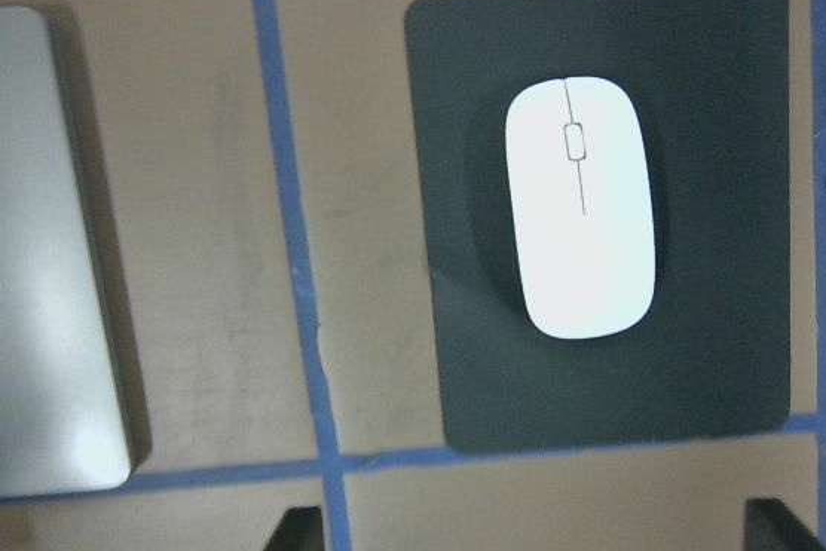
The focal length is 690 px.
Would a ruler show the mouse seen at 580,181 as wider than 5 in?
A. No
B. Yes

A

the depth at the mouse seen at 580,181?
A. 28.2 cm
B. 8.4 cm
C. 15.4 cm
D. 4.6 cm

A

